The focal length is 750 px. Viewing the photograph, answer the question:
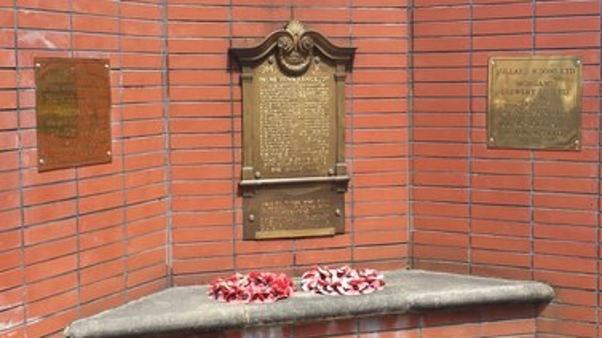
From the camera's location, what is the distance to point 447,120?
215 inches

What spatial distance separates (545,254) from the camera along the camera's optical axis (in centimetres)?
520

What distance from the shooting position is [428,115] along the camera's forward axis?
18.1ft

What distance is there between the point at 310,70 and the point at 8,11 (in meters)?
2.10

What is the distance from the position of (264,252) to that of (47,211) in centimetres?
164

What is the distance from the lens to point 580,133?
5032 mm

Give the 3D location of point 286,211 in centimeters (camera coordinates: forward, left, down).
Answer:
(539, 10, 30)

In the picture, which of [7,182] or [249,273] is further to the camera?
[249,273]

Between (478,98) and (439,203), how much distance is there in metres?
0.82

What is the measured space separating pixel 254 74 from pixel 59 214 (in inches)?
65.3

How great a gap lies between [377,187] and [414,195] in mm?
297

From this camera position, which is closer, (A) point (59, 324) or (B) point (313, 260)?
(A) point (59, 324)

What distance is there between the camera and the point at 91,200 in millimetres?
4658

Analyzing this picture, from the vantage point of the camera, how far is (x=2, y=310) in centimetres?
409

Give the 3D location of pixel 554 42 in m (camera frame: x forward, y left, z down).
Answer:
(5.06, -1.73, -0.87)

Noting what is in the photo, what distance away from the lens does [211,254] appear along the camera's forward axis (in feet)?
17.5

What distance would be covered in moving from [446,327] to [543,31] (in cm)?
213

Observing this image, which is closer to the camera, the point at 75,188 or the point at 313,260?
the point at 75,188

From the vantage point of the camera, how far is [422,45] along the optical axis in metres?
5.51

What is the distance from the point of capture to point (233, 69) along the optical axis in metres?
5.25

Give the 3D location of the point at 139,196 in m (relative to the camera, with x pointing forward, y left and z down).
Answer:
(5.04, 1.08, 0.19)
